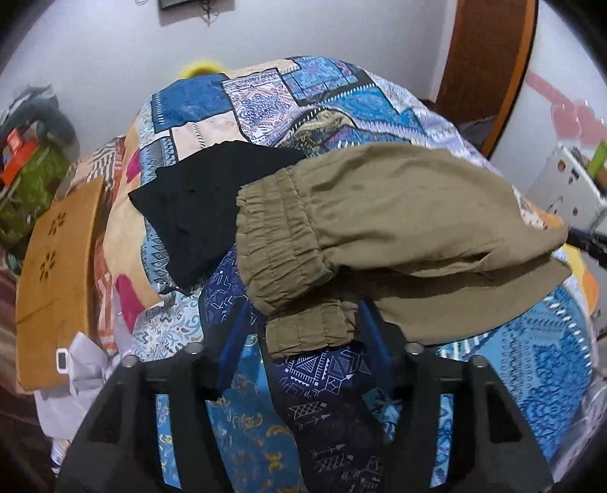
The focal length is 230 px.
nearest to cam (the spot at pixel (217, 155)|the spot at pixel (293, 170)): the spot at pixel (293, 170)
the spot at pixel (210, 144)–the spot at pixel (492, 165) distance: 69.7 cm
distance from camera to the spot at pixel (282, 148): 37.6 cm
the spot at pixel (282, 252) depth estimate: 13.1 cm
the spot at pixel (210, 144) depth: 45.3 cm
